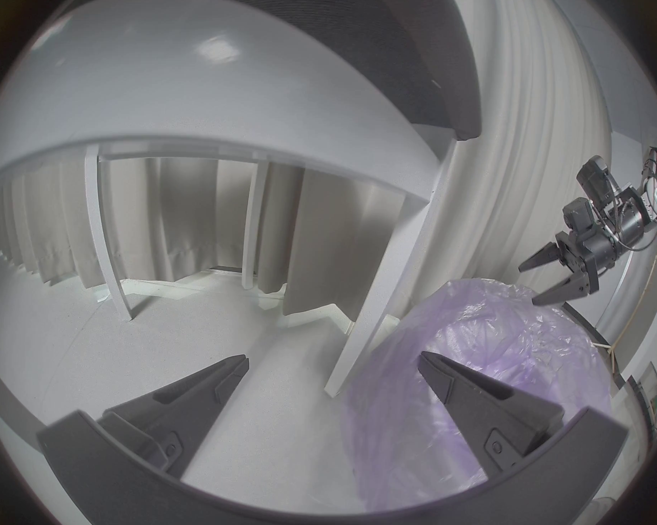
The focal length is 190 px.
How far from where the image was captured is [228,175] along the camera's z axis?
409mm

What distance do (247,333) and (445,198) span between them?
0.556 m

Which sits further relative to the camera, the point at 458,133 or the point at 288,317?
the point at 288,317

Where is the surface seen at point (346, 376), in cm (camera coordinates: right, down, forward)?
(2.8, 17.9, 26.0)

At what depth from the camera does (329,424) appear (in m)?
0.251

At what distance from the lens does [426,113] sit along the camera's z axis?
0.111m

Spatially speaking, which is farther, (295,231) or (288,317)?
(288,317)

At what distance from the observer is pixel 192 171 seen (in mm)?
346

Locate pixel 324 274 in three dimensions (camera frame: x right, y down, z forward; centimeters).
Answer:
(-0.8, 2.8, 44.0)

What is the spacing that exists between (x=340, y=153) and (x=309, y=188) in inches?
10.75

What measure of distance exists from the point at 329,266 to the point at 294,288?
3.79 inches

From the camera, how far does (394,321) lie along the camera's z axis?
536 millimetres

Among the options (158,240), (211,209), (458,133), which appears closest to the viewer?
(458,133)

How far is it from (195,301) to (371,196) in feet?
1.686

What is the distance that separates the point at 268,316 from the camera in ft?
1.471

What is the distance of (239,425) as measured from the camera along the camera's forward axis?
0.707 ft

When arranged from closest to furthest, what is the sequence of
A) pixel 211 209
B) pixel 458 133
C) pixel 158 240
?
pixel 458 133
pixel 158 240
pixel 211 209

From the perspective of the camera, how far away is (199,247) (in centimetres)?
44.7

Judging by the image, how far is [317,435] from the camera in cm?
23.1

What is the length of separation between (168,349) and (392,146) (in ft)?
1.556

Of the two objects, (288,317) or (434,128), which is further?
(288,317)

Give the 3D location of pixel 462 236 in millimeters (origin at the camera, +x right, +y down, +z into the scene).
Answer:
(317, -64, 377)

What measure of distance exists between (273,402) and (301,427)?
6.5 cm
